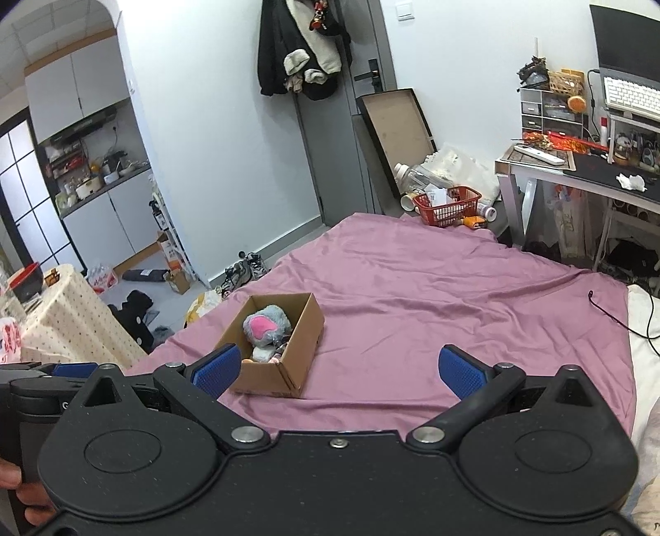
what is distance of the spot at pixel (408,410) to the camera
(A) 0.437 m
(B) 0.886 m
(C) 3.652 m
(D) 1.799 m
(A)
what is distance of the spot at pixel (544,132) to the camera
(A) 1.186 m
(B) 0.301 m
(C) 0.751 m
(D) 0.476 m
(C)
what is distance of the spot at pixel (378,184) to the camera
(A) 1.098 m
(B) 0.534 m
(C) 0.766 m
(A)
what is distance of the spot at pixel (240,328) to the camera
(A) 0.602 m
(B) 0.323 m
(A)
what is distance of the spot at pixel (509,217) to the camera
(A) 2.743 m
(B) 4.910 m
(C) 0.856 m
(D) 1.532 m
(C)
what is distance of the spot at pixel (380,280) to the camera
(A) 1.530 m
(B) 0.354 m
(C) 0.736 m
(C)
